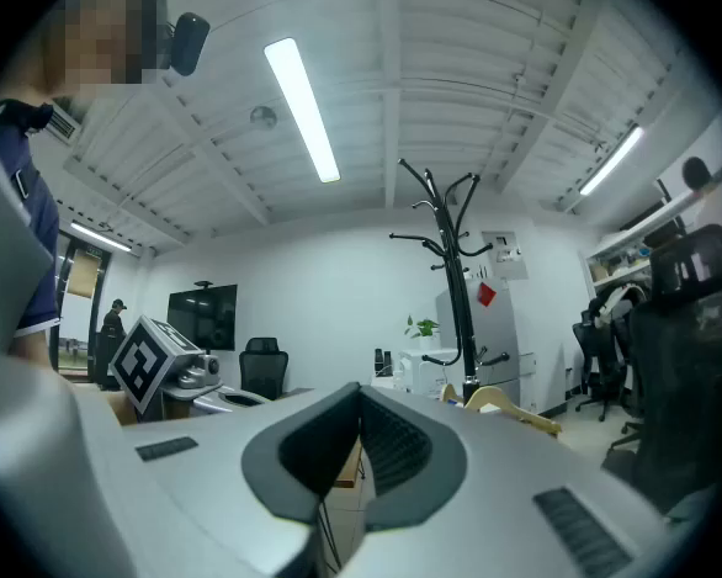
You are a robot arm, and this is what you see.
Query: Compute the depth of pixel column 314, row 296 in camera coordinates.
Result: Roughly 2.00 meters.
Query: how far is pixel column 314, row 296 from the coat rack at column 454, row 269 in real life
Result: Roughly 1.67 meters.
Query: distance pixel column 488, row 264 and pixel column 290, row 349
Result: Roughly 2.27 meters.
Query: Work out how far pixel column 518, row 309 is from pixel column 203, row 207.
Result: Roughly 4.03 meters.
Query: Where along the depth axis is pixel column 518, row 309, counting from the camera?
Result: Roughly 1.57 meters.
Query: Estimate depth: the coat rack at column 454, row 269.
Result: Roughly 0.53 meters.
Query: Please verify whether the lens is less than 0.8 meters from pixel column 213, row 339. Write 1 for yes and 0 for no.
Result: 0
